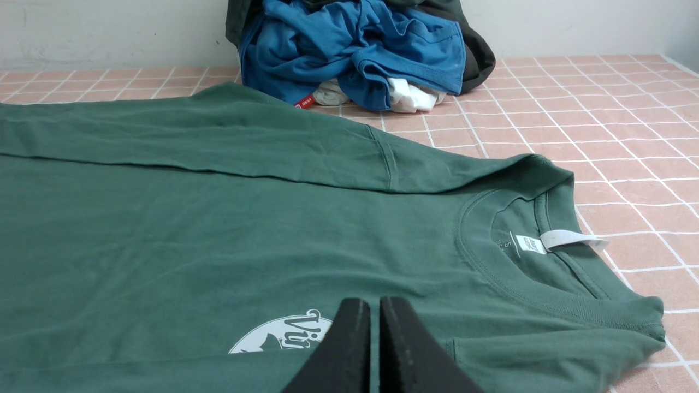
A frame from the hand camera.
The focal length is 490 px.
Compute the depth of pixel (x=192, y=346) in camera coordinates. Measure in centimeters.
about 29.1cm

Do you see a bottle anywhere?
no

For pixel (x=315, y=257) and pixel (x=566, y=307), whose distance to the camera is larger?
pixel (x=315, y=257)

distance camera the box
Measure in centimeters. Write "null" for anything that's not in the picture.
null

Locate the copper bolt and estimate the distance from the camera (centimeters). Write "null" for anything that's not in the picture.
null

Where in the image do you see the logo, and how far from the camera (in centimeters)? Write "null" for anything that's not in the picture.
(x=284, y=333), 29.7cm

